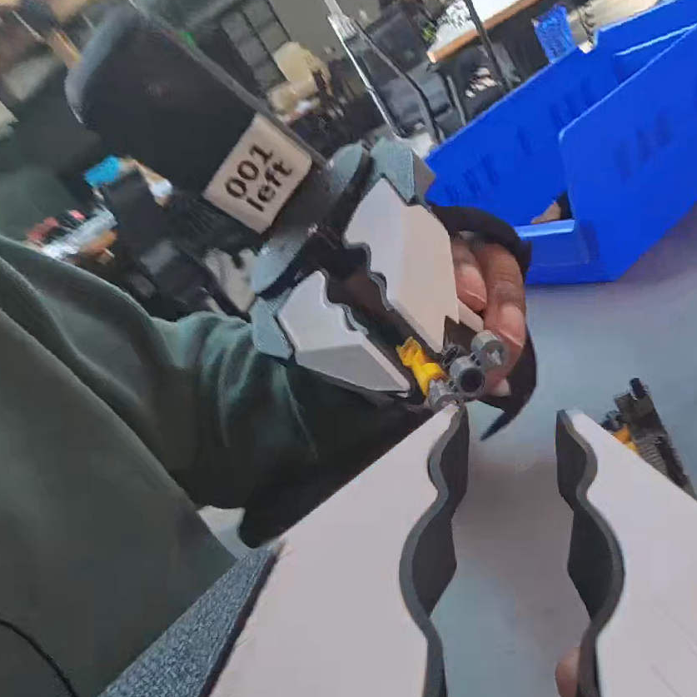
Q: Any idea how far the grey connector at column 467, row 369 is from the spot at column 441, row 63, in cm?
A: Approximately 320.4 centimetres.
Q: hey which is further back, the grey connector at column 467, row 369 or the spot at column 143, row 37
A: Probably the spot at column 143, row 37.
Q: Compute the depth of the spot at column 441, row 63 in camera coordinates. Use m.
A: 3.106 metres.
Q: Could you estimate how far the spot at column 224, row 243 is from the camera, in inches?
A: The spot at column 224, row 243 sits about 172.2 inches away.
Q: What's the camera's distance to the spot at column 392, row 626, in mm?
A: I'd say 78 millimetres.
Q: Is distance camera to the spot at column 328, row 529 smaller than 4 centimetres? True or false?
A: false
